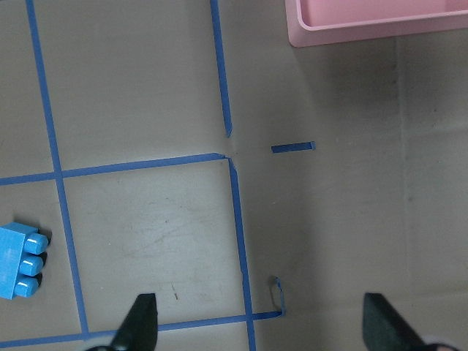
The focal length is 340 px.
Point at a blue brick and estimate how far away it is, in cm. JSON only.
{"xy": [22, 243], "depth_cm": 45.0}
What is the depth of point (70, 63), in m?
0.455
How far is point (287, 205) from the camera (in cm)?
48.1
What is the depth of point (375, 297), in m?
0.138
